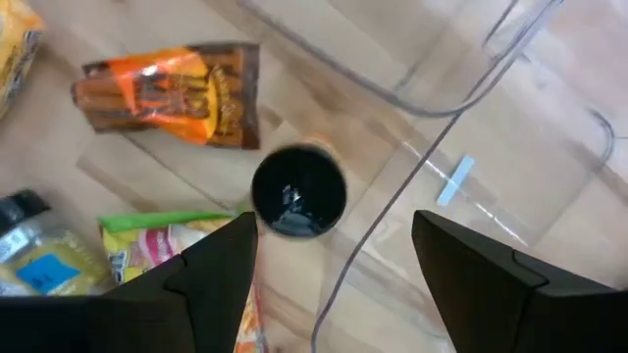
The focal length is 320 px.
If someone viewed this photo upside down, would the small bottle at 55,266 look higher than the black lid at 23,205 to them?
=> yes
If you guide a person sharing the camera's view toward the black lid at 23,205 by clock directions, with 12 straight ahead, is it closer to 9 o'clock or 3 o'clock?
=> 9 o'clock
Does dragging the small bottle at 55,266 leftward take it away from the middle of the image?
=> yes
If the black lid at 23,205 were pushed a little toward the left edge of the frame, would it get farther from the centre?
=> yes
